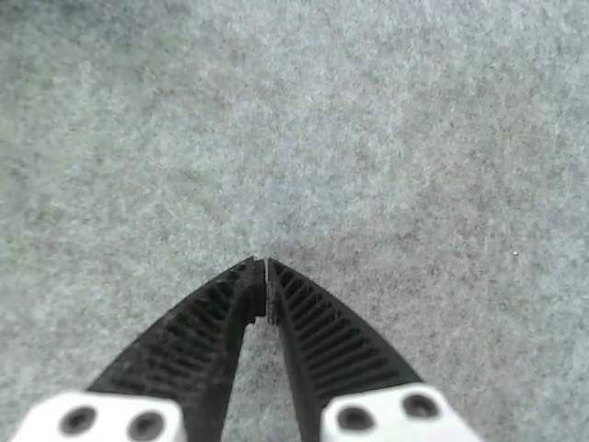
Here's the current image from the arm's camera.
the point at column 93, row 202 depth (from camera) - 13 cm
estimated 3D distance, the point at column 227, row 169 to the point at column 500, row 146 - 10 cm
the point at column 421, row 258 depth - 14 cm
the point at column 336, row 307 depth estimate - 10 cm
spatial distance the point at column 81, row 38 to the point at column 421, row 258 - 13 cm
